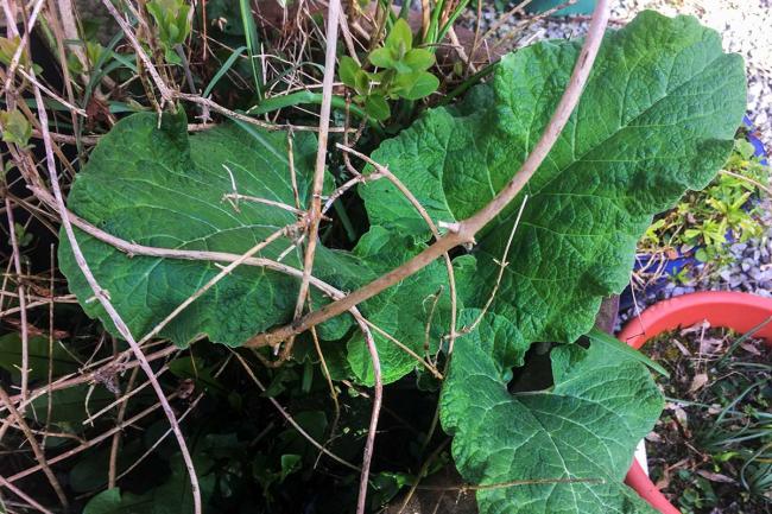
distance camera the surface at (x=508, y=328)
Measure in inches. I'd say 34.4 in.
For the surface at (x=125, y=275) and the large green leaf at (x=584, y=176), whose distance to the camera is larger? The large green leaf at (x=584, y=176) is the farther one.
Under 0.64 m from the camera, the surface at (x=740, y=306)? Nope.
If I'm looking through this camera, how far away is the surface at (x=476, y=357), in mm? Around 861 mm.
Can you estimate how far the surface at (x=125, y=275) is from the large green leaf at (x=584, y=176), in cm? Best guess: 41.8 cm.
